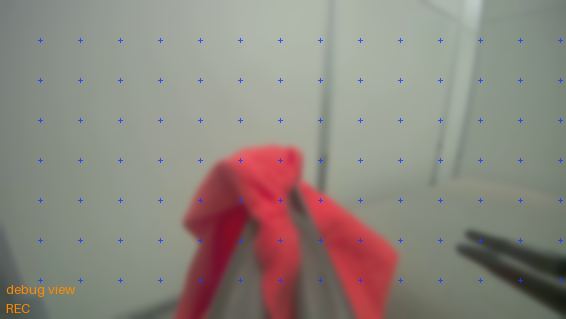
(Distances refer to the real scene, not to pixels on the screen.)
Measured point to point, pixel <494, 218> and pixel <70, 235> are 48 inches apart.
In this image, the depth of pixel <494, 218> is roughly 25 inches.
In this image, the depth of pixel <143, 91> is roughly 22 inches.
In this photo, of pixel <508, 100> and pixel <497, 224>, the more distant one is pixel <508, 100>.
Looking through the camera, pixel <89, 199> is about 21 inches away.
